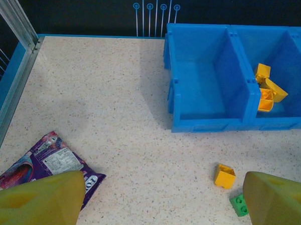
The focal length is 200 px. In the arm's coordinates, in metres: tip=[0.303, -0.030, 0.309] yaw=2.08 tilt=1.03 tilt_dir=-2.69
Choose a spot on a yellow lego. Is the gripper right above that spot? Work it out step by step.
Yellow lego: pixel (225, 175)
Where the gripper would land: (147, 217)
Offset right in the image ≈ 0.142 m
Offset up in the image ≈ 0.071 m
Image right, in the arm's axes = (cos(yaw), sin(yaw)) = (cos(2.08), sin(2.08)) = (-0.487, 0.873)
Image up, in the arm's axes = (-sin(yaw), cos(yaw)) = (-0.873, -0.487)
Move = offset right × image right + offset up × image up = 0.142 × (-0.487, 0.873) + 0.071 × (-0.873, -0.487) = (-0.131, 0.089) m
Target = tip + move = (0.303, -0.030) + (-0.131, 0.089) = (0.172, 0.059) m
Distance to move = √((-0.131)² + 0.089²) = 0.158 m
Lined up (within 0.02 m)? 0.158 ≥ 0.02, so no
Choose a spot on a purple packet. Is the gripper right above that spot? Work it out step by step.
Purple packet: pixel (45, 160)
Where the gripper would land: (147, 217)
Offset right in the image ≈ -0.190 m
Offset up in the image ≈ 0.085 m
Image right, in the arm's axes = (cos(yaw), sin(yaw)) = (cos(2.08), sin(2.08)) = (-0.487, 0.873)
Image up, in the arm's axes = (-sin(yaw), cos(yaw)) = (-0.873, -0.487)
Move = offset right × image right + offset up × image up = -0.190 × (-0.487, 0.873) + 0.085 × (-0.873, -0.487) = (0.018, -0.207) m
Target = tip + move = (0.303, -0.030) + (0.018, -0.207) = (0.321, -0.237) m
Distance to move = √(0.018² + (-0.207)²) = 0.208 m
Lined up (within 0.02 m)? 0.208 ≥ 0.02, so no
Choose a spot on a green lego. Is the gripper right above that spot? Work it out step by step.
Green lego: pixel (239, 204)
Where the gripper would land: (147, 217)
Offset right in the image ≈ 0.164 m
Offset up in the image ≈ 0.023 m
Image right, in the arm's axes = (cos(yaw), sin(yaw)) = (cos(2.08), sin(2.08)) = (-0.487, 0.873)
Image up, in the arm's axes = (-sin(yaw), cos(yaw)) = (-0.873, -0.487)
Move = offset right × image right + offset up × image up = 0.164 × (-0.487, 0.873) + 0.023 × (-0.873, -0.487) = (-0.100, 0.132) m
Target = tip + move = (0.303, -0.030) + (-0.100, 0.132) = (0.203, 0.102) m
Distance to move = √((-0.100)² + 0.132²) = 0.166 m
Lined up (within 0.02 m)? 0.166 ≥ 0.02, so no
